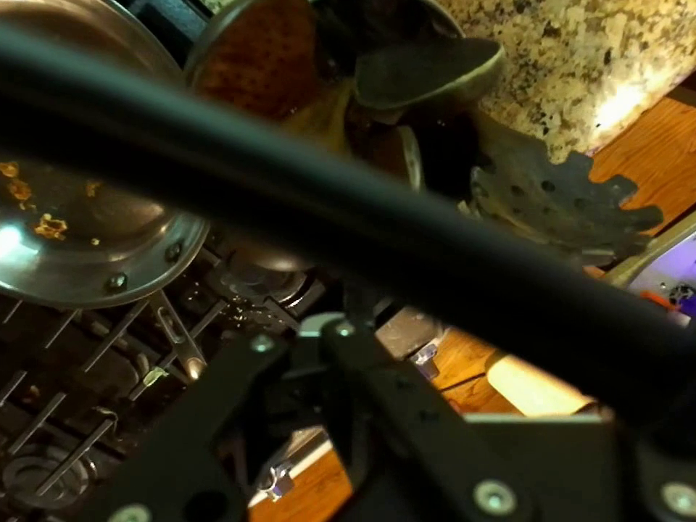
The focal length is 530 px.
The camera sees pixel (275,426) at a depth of 12 centimetres.
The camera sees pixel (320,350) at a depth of 12 centimetres.
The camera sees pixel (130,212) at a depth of 51 centimetres.
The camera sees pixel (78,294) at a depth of 48 centimetres.
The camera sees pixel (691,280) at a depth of 57 centimetres.
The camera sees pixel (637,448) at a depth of 9 centimetres.
